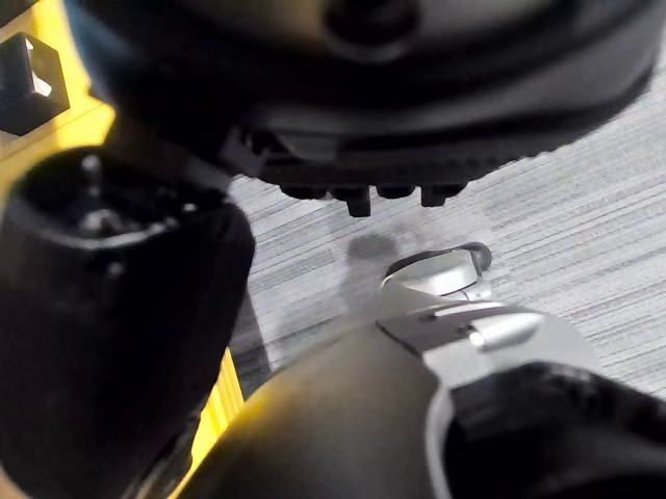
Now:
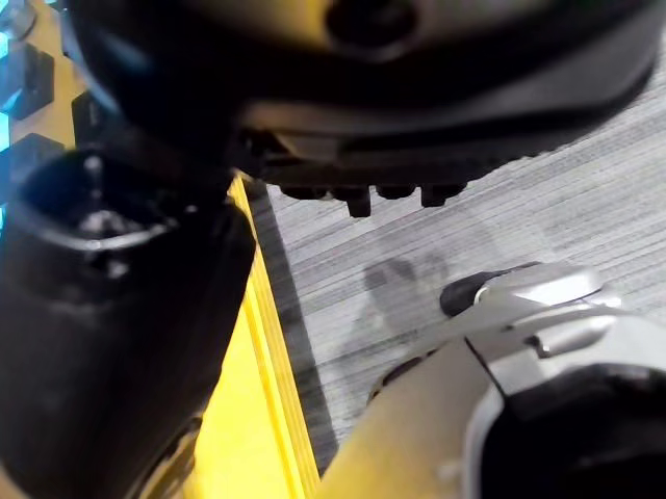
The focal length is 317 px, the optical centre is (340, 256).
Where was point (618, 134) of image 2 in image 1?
hidden
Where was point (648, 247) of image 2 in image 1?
[577, 229]
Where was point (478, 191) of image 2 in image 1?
hidden
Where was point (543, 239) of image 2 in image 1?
[483, 220]
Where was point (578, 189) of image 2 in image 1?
[517, 172]
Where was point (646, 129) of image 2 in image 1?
hidden
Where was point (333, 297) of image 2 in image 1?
[281, 276]
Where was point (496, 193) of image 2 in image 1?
hidden
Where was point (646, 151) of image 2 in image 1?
hidden
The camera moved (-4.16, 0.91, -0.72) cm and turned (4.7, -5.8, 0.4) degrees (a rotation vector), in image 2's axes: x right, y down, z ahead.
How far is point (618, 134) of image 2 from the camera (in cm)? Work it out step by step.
Same point in image 1: hidden, so can't triangulate
Depth ≈ 56.7 cm
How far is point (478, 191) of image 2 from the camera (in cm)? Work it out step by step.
Same point in image 1: hidden, so can't triangulate
Depth ≈ 62.9 cm
